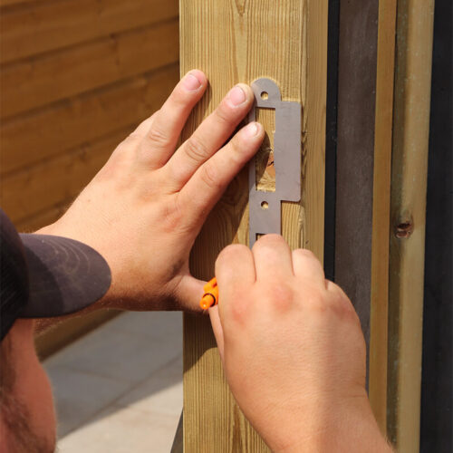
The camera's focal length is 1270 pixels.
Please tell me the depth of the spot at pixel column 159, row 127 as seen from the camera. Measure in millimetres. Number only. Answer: 980
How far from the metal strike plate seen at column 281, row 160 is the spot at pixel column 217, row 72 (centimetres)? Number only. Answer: 8.3
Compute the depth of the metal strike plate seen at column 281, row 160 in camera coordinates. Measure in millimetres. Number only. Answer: 937
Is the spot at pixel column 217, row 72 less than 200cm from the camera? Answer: Yes.
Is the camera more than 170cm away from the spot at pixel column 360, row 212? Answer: No.
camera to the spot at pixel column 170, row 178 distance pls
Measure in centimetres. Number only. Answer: 98.5
